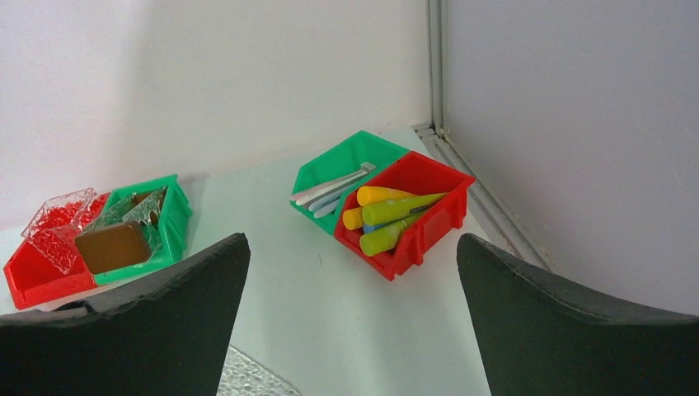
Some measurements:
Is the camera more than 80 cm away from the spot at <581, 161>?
No.
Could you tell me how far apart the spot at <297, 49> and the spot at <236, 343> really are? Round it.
Best guess: 51 cm.
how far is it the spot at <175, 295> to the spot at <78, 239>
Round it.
I get 49 cm.
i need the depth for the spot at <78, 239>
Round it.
About 47 cm from the camera.
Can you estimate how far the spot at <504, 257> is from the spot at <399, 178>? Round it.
That's roughly 45 cm.
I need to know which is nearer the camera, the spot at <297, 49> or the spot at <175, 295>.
The spot at <175, 295> is closer.
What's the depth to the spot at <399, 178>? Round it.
It's roughly 56 cm from the lens.
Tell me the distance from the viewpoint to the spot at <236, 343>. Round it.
Close to 45 cm.
